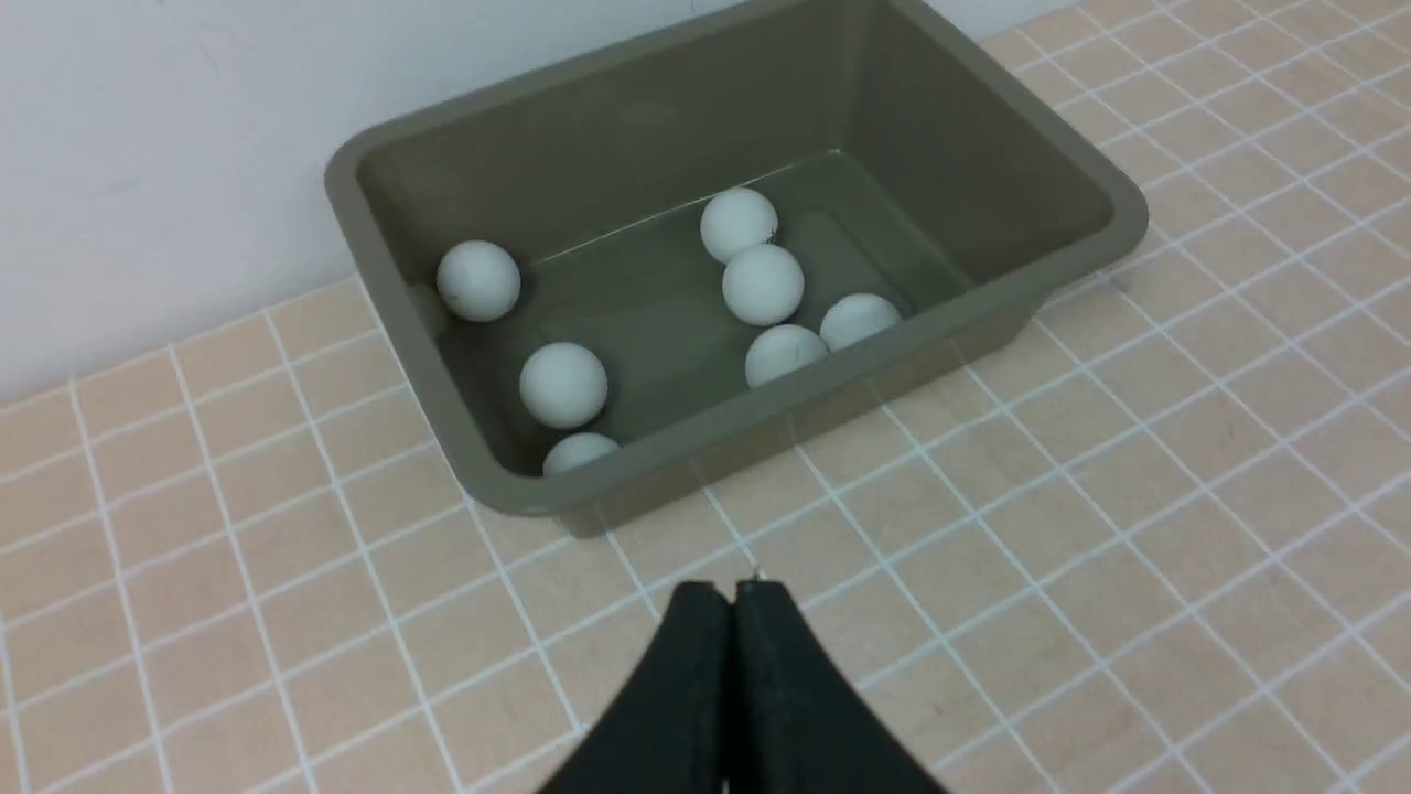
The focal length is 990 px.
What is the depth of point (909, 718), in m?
0.388
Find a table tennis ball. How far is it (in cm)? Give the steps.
Location: (560, 376)
Opposite edges: (532, 354), (594, 416)
Size in the image = sqrt((594 - 532)**2 + (416 - 354)**2) = 88 px
Real size ~ 4.1 cm
Distance from the camera = focal length * real size / size in the image = 990 * 4.1 / 88 = 46.1 cm
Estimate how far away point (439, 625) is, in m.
0.416
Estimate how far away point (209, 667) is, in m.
0.407
